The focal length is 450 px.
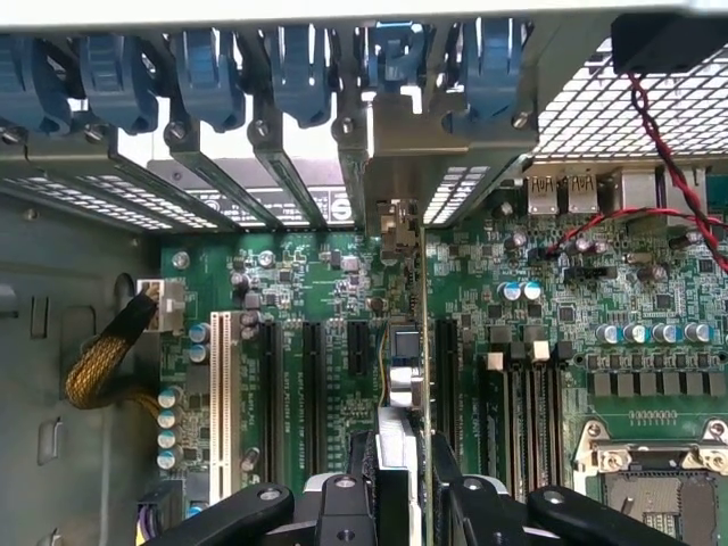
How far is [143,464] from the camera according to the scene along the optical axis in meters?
0.21

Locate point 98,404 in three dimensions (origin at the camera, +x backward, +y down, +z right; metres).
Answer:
(-0.163, 0.046, -0.097)

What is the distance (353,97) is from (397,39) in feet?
0.06

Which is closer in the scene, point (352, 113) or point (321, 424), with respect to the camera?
point (352, 113)

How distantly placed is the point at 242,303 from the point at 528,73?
15.8 cm

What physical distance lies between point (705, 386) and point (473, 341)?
10.6 centimetres

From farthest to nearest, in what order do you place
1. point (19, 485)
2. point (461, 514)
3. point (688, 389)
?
point (688, 389)
point (19, 485)
point (461, 514)

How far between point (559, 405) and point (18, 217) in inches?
8.76

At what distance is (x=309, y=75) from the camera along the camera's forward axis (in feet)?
0.30

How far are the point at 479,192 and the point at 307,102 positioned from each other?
73 mm

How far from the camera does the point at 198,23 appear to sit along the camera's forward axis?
0.07 m

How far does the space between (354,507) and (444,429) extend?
0.415 ft

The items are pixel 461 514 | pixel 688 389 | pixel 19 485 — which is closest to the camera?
pixel 461 514

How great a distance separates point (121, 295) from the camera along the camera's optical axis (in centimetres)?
19.7

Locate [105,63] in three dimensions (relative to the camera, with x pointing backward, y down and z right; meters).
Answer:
(-0.092, -0.045, -0.054)

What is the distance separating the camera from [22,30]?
0.218 ft

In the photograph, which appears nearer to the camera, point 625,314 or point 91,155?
point 91,155

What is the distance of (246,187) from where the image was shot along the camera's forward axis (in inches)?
5.66

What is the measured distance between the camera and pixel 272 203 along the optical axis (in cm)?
16.7

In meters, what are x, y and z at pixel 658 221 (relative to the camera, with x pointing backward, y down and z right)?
(-0.188, -0.024, 0.125)

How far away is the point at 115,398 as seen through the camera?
17.9 centimetres

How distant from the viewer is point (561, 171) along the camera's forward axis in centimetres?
19.2

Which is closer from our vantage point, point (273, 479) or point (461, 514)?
point (461, 514)
